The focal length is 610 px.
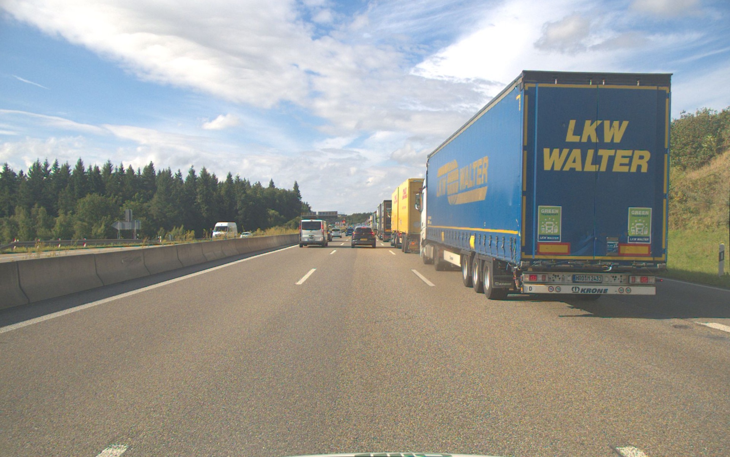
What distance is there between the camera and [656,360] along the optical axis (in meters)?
7.21

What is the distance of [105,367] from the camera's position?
6.80m

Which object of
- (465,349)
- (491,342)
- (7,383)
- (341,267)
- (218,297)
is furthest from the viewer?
(341,267)

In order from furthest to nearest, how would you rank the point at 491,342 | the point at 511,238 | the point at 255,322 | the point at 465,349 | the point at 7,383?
the point at 511,238 > the point at 255,322 > the point at 491,342 > the point at 465,349 > the point at 7,383

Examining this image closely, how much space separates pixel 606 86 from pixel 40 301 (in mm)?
11438

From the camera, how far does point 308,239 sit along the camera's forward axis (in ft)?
145

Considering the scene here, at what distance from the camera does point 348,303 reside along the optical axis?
40.1 ft

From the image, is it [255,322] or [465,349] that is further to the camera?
[255,322]

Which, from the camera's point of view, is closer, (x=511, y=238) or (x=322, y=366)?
(x=322, y=366)

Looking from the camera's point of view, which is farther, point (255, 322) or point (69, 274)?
point (69, 274)

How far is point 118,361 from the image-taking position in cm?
701

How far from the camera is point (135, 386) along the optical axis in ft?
19.8

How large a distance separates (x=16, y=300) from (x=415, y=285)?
29.9 feet

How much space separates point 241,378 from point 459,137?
1198 centimetres

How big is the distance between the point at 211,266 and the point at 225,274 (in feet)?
13.9

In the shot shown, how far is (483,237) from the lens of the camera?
1352 cm

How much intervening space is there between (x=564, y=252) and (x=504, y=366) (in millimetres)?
4078

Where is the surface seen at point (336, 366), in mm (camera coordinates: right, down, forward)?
(-385, 1491, 6809)

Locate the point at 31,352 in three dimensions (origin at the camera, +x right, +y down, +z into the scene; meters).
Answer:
(-4.20, 1.50, 7.59)

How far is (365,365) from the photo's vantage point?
6828mm

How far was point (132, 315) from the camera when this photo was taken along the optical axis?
1087cm

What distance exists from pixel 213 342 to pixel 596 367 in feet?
16.0

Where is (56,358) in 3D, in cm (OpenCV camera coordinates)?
(-375, 152, 731)
